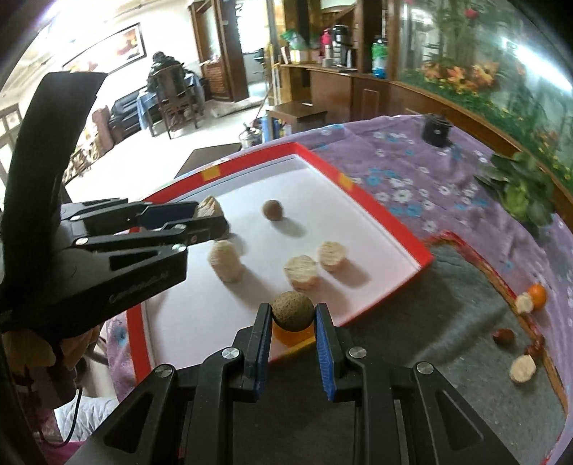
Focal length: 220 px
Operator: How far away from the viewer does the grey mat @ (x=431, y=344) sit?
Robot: 5.4 in
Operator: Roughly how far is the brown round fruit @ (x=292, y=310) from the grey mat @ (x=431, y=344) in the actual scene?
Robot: 5.2 in
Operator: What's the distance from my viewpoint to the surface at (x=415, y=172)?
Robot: 12.0 in
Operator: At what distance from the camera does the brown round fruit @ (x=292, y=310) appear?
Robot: 4.2 in
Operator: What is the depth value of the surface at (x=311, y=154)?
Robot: 11.7 in
